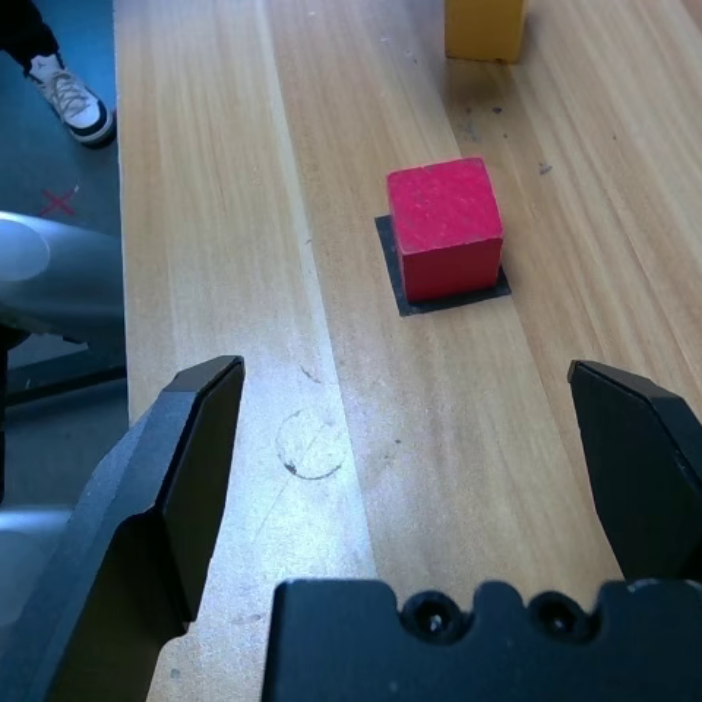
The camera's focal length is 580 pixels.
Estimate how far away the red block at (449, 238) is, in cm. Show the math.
True span ≈ 5.3 cm
Opposite edges: (436, 164), (459, 292)
Apparent span = √((459 - 436)² + (292 - 164)²) = 130 px
Depth = focal length × true span / apparent span = 580 × 5.3 / 130 = 23.6 cm
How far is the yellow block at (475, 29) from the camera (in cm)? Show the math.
True span ≈ 3.8 cm
Opposite edges: (447, 29), (523, 31)
Apparent span = √((523 - 447)² + (31 - 29)²) = 76 px
Depth = focal length × true span / apparent span = 580 × 3.8 / 76 = 29.0 cm
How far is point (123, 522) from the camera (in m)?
0.08
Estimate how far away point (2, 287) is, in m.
0.42
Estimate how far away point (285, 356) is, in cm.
24.8
